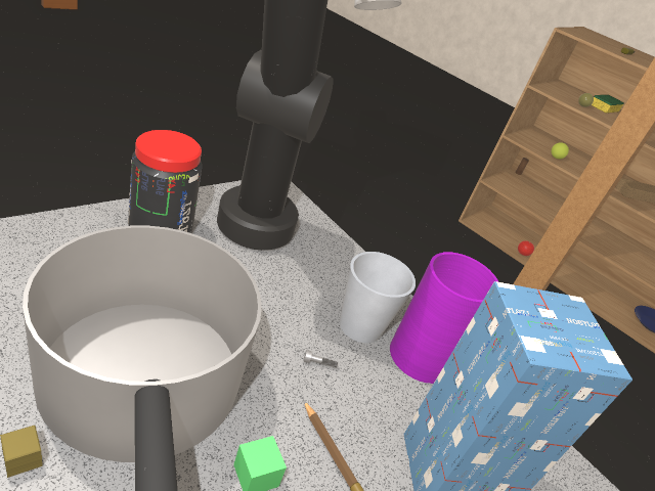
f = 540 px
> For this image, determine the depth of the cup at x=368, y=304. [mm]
Approximately 526 mm.
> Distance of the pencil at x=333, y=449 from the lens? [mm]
Approximately 447 mm.
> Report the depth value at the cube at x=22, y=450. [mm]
Approximately 368 mm.
